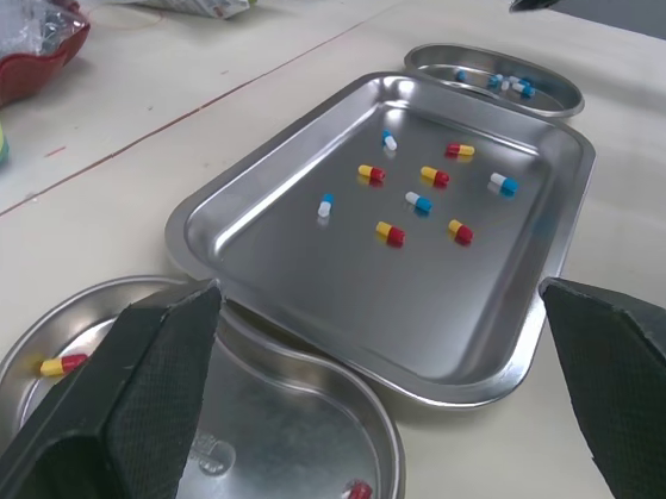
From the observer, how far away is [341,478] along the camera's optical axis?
19.2cm

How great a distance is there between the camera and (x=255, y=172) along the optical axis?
31.9cm

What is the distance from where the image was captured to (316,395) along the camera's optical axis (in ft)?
0.715

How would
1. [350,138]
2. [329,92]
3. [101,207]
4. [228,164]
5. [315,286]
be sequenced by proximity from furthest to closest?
[329,92]
[350,138]
[228,164]
[101,207]
[315,286]

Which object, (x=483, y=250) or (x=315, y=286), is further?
(x=483, y=250)

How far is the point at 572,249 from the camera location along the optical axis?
306 millimetres

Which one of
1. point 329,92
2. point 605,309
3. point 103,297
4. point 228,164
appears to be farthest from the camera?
point 329,92

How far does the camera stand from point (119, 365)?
6.4cm

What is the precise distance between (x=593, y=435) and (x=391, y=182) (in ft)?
0.930

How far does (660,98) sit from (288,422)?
539 millimetres

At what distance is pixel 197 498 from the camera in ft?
0.610

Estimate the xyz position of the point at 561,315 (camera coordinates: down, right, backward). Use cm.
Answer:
(1.3, 4.5, -9.2)

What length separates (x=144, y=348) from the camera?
0.219 feet

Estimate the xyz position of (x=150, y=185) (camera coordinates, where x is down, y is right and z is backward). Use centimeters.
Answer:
(-4.3, -12.3, -32.0)

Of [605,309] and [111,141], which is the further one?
[111,141]

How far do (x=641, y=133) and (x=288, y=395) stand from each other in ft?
1.389

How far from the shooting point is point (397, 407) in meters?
0.214

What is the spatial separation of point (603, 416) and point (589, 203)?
314mm

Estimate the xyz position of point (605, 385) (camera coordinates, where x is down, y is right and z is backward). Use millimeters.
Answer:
(22, 45, -75)

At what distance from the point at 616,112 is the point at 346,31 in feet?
1.027

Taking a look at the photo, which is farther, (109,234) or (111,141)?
(111,141)

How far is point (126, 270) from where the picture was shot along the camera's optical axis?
0.859ft

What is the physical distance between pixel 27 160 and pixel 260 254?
0.188 metres
